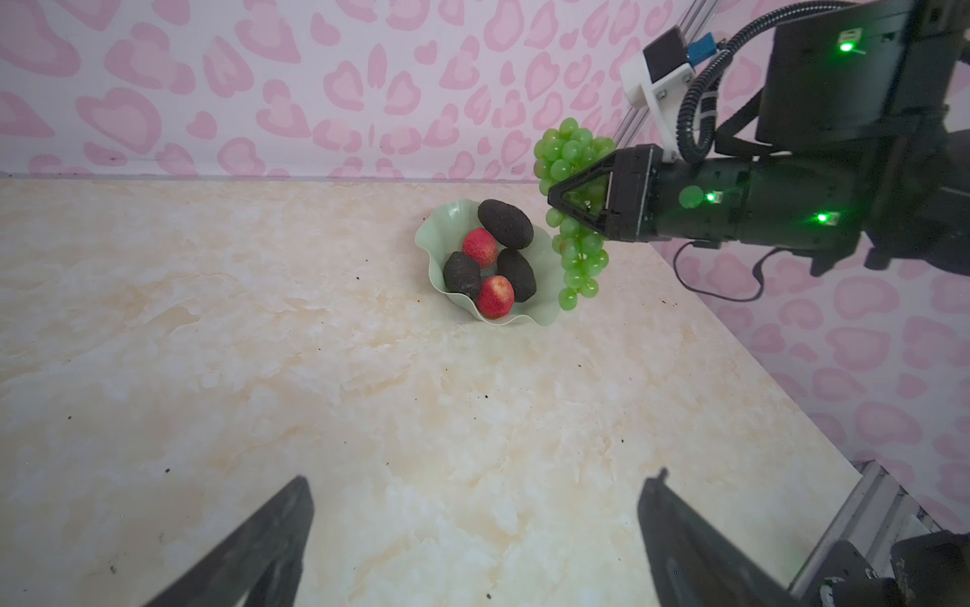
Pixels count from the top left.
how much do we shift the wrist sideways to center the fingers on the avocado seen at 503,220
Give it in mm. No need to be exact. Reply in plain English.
50 millimetres right, roughly.

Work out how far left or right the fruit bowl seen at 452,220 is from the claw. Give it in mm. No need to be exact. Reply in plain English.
Approximately 25 millimetres left.

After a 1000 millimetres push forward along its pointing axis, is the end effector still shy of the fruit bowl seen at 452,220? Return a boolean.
False

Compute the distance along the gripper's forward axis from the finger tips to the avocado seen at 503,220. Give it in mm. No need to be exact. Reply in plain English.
Around 439 millimetres forward.

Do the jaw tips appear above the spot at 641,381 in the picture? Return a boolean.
False.

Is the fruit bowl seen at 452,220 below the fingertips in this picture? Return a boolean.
False.

